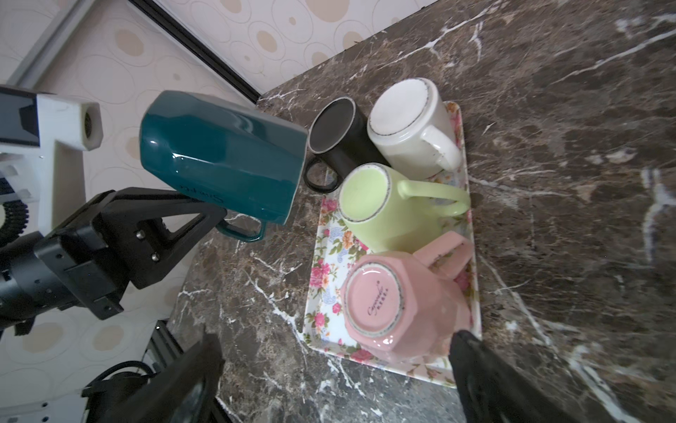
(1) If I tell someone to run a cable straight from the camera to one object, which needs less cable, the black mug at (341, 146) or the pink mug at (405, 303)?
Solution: The pink mug
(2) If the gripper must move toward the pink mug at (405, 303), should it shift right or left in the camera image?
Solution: Right
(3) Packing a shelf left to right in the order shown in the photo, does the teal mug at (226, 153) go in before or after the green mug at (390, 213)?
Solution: Before
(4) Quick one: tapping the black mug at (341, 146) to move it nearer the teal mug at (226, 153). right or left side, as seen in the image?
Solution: Right
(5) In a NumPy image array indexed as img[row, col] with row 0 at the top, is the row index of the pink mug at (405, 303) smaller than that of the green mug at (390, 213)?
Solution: No
